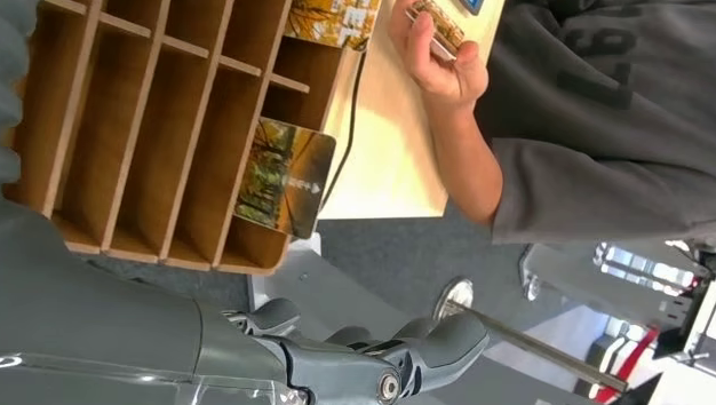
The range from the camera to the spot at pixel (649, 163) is 64.1 cm.
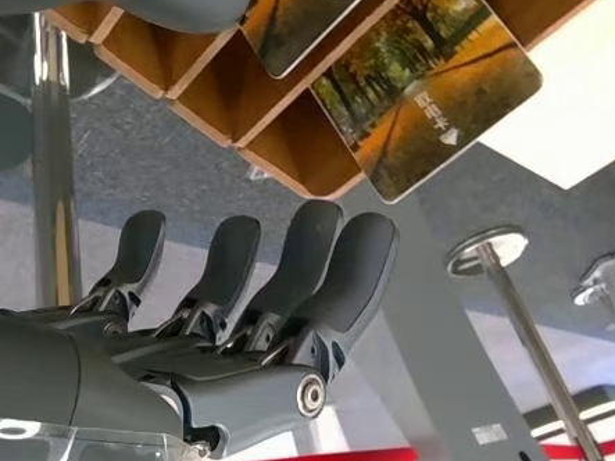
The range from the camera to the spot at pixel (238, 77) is 18.9 cm.
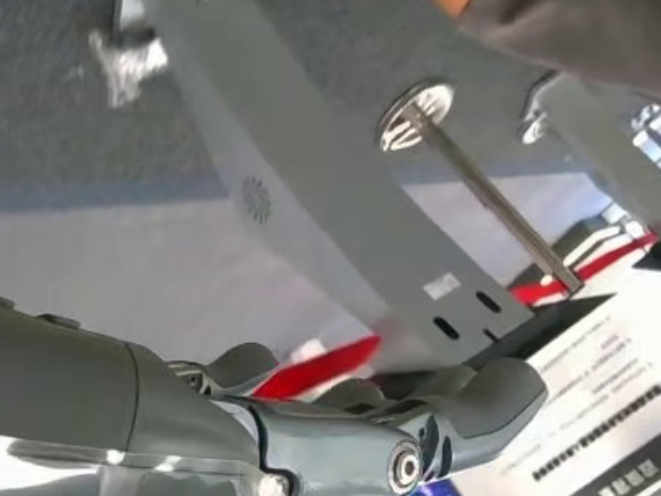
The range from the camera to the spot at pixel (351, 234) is 120.4 cm.
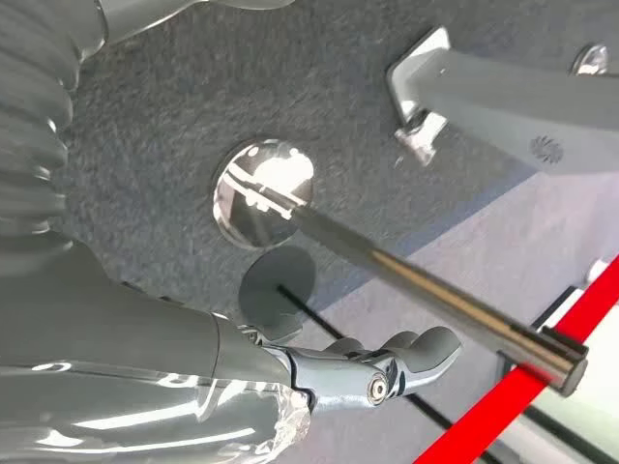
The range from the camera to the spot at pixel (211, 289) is 121.1 cm.
